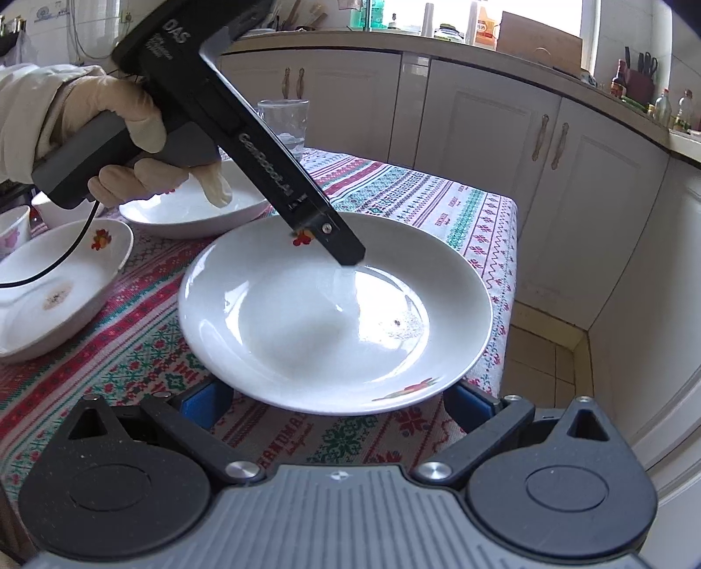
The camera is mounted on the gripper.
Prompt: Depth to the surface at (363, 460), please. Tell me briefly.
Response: 13.6 centimeters from the camera.

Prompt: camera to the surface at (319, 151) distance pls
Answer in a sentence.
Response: The surface at (319, 151) sits about 52.9 centimeters away.

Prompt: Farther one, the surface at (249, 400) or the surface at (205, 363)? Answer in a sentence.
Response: It would be the surface at (249, 400).

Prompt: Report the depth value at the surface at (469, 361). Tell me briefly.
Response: Approximately 12.6 centimeters.

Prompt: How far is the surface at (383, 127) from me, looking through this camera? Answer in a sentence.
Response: The surface at (383, 127) sits about 90.4 centimeters away.

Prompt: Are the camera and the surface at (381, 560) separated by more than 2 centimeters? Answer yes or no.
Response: yes

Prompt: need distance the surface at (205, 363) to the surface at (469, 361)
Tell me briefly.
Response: Looks like 10.5 centimeters.

